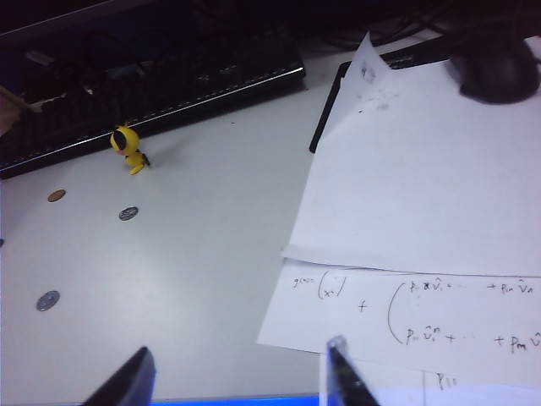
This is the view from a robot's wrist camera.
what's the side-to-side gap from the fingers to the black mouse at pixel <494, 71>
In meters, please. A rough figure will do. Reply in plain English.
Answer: My estimate is 0.20 meters to the right.
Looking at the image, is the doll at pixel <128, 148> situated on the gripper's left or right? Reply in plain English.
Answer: I'd say left.
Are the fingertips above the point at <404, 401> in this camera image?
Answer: Yes.
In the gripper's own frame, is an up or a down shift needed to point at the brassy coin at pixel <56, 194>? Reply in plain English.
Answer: Move down.
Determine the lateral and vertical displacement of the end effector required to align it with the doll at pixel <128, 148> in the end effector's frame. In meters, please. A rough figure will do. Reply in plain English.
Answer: Move the gripper 0.16 meters to the left and 0.09 meters down.
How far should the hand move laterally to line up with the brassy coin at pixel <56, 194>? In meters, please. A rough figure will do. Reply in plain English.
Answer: Maybe 0.25 meters to the left.
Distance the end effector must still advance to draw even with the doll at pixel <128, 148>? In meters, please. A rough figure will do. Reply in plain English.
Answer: 0.32 meters ahead.
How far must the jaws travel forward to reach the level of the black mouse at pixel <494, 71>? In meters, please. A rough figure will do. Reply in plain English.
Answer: 0.30 meters forward.
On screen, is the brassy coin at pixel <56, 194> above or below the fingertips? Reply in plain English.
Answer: The brassy coin at pixel <56, 194> appears above the fingertips in the picture.
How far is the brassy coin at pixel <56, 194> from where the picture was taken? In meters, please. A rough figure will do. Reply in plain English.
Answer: Looks like 0.44 meters.
